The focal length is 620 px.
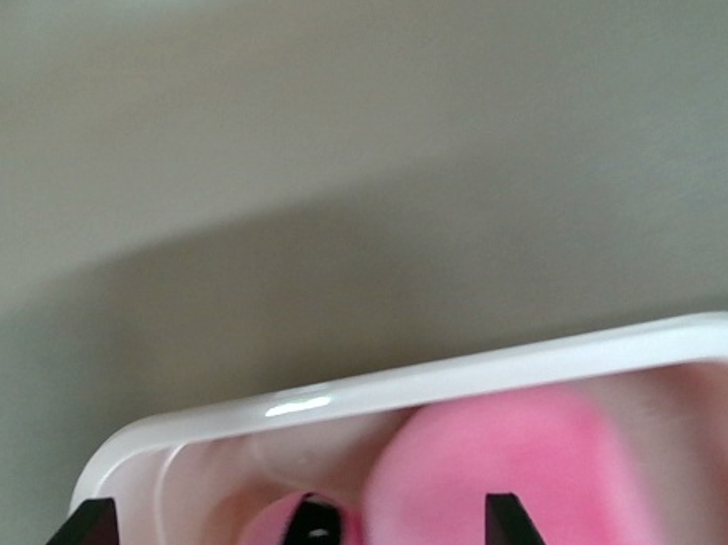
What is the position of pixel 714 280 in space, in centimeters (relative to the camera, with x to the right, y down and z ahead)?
(18.4, 0.4, 33.0)

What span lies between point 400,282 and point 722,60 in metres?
0.207

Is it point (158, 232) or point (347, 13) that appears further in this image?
point (158, 232)

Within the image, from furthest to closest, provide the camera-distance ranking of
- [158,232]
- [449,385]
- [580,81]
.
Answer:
[158,232]
[580,81]
[449,385]

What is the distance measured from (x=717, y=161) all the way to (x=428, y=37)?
0.173 metres

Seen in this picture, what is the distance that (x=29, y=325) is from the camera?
458 mm

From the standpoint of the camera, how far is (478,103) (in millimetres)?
363

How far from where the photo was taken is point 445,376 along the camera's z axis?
0.228m

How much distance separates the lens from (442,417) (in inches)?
11.95

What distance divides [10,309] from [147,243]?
0.438 feet

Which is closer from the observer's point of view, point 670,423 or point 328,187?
point 670,423

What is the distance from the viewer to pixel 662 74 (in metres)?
0.336

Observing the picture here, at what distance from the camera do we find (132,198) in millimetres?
430

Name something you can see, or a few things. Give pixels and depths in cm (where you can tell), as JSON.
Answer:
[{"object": "box", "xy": [227, 433], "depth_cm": 25.2}, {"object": "toy", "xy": [518, 487]}]

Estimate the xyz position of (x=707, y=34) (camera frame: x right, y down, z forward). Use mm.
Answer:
(179, -124, 329)

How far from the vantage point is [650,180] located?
33.8 cm

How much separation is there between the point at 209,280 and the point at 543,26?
257 millimetres

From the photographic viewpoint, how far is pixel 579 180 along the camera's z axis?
0.348 m
